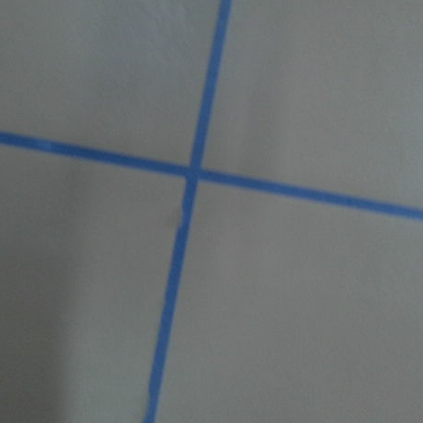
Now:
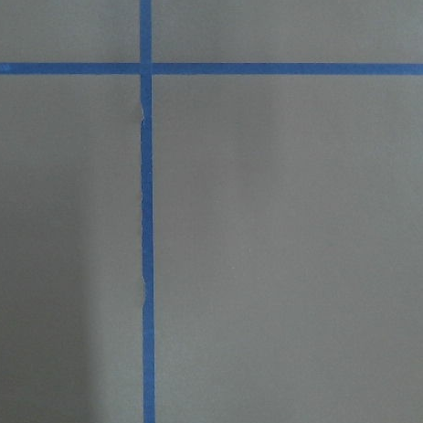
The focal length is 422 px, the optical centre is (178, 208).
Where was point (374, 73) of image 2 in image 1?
[414, 218]
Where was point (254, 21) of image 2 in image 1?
[308, 145]
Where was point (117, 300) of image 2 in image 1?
[117, 413]
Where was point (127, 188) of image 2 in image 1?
[150, 294]
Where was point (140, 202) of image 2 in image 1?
[161, 310]
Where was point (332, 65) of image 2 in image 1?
[376, 202]
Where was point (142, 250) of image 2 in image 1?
[155, 363]
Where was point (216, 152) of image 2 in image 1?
[249, 270]
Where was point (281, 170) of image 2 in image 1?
[310, 300]
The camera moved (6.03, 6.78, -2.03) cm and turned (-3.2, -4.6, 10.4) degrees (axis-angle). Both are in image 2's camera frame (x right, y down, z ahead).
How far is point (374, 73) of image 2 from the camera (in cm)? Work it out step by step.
In image 1: (414, 218)
Lens distortion: small
With the camera's turn undone = (414, 218) rotated by (3.2, 4.6, -10.4) degrees = (457, 146)
Parallax in x = 457 - 374 = 83 px
Pixels from centre = 457 - 178 = 279 px
Depth = (focal length · move right - pixels from centre · move ahead) / parallax = (422 · 6.03 - 279 · (-2.03)) / 83 = (2544.66 - (-566.37)) / 83 = 3111.03 / 83 = 37.5 cm
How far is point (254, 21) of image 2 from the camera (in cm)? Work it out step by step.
In image 1: (308, 145)
Lens distortion: small
With the camera's turn undone = (308, 145) rotated by (3.2, 4.6, -10.4) degrees = (331, 92)
Parallax in x = 331 - 254 = 77 px
Pixels from centre = 331 - 178 = 153 px
Depth = (focal length · move right - pixels from centre · move ahead) / parallax = (422 · 6.03 - 153 · (-2.03)) / 77 = (2544.66 - (-310.59)) / 77 = 2855.25 / 77 = 37.1 cm
